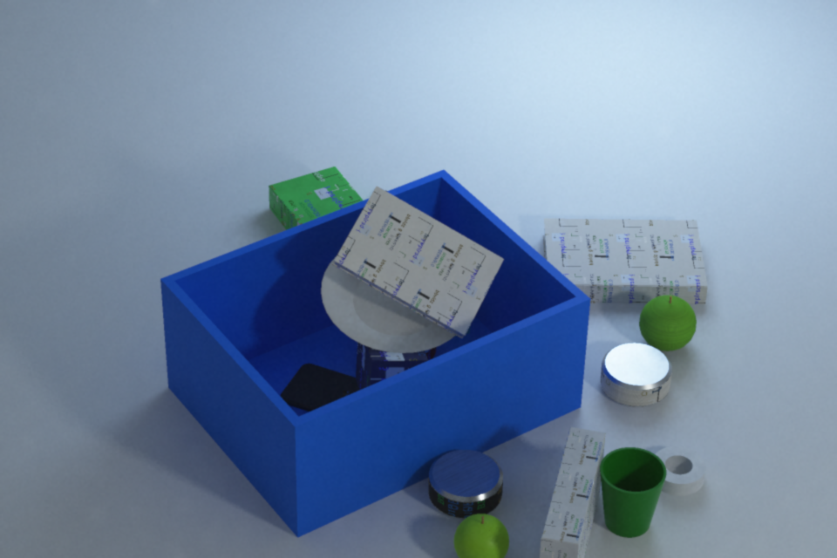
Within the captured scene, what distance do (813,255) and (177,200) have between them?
2.788 feet

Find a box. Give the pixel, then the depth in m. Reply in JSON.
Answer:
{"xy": [574, 496], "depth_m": 2.366}

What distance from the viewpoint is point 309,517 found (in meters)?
2.43

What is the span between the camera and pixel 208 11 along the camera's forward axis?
129.55 inches

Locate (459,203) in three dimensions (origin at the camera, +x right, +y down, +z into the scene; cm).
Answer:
(5.0, -9.3, 267.3)

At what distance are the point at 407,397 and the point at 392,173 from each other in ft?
2.06

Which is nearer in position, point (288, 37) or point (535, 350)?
point (535, 350)

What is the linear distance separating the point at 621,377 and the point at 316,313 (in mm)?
388

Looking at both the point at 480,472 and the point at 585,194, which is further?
the point at 585,194

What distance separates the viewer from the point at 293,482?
2393 millimetres

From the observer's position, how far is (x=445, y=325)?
2.52 meters

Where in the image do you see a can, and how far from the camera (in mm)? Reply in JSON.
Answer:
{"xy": [465, 483], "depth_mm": 2462}

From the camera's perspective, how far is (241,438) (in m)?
2.48

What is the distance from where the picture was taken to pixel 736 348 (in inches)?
106.57

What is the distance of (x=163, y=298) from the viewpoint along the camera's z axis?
253.8 cm

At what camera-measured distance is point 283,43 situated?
10.588 ft

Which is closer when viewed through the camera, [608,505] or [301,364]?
[608,505]

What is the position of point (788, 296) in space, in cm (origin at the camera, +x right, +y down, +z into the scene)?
(47.6, 2.2, 278.9)

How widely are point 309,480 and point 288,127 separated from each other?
795 mm
